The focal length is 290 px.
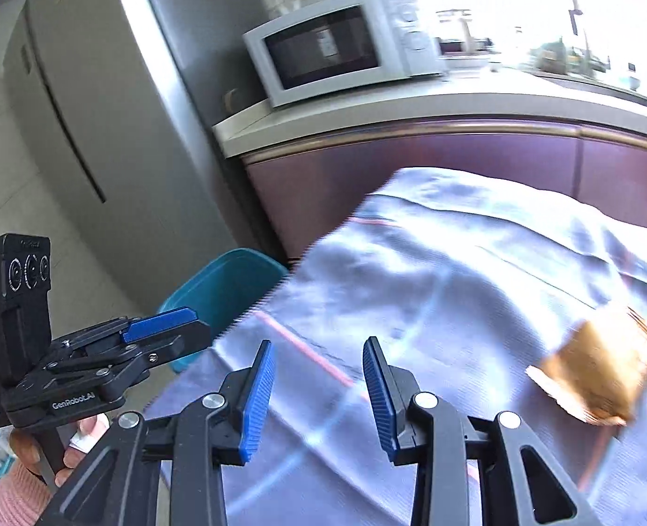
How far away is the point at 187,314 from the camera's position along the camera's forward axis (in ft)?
0.64

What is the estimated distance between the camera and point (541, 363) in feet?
0.42

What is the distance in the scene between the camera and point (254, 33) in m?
0.56

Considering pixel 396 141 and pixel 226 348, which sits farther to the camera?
pixel 396 141

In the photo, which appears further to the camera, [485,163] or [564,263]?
[485,163]

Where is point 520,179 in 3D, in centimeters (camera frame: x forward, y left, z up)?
(43.7, -37.4, 16.3)

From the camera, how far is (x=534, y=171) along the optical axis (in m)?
0.41

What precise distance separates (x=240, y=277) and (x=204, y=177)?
26.3 centimetres

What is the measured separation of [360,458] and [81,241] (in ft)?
4.79

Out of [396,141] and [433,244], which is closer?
[433,244]

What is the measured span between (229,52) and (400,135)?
541 millimetres

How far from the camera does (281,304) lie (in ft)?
0.81

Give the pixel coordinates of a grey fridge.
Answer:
[95, 107]

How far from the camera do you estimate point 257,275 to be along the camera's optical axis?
45.2cm

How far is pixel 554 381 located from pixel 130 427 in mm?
199

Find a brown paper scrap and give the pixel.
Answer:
[597,373]

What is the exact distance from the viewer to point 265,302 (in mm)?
261

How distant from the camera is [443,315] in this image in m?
0.19

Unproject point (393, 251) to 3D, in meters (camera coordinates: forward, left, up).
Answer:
(0.246, -0.062, 0.010)

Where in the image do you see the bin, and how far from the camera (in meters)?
[227, 281], 0.477 meters
